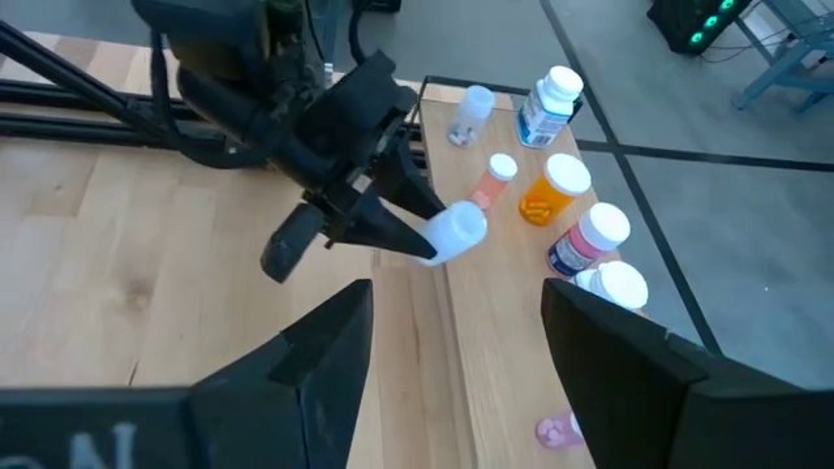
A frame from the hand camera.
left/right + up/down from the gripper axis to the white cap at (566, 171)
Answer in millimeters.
right 128 / down 29
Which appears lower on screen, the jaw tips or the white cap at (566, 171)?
the jaw tips
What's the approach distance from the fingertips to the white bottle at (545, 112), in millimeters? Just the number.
369
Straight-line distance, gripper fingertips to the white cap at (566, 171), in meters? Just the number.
0.319
